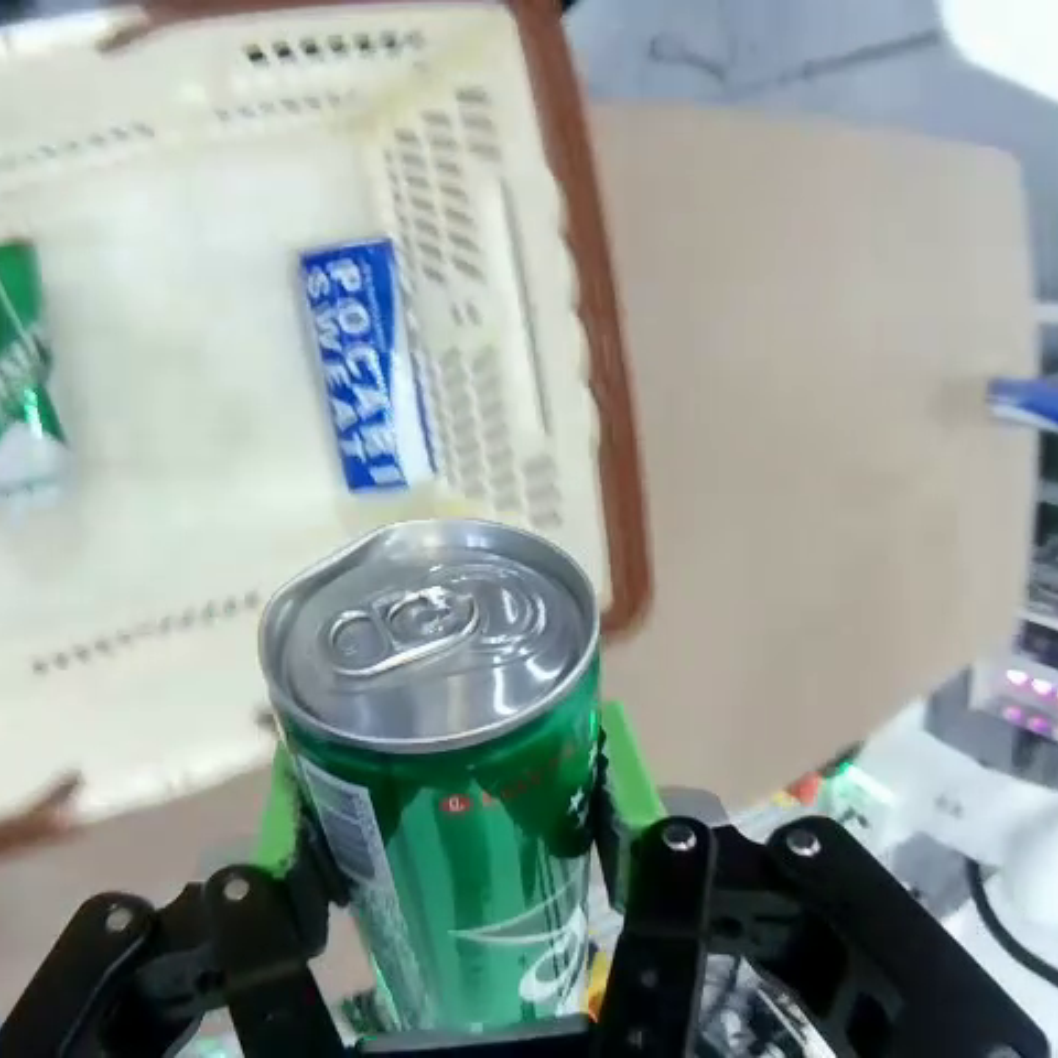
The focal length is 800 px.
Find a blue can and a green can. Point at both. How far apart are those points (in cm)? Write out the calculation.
Blue can: at (351, 276), depth ≈ 38.8 cm
Green can: at (428, 660), depth ≈ 12.0 cm
Difference across the image ≈ 15.6 cm
Depth difference = 38.8 − 12.0 = 26.8 cm
Total distance = √(difference across the image² + depth difference²) = √(15.6² + 26.8²) = 31.0 cm
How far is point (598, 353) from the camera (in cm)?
27.9
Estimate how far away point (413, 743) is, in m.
0.11
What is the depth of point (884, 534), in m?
0.67
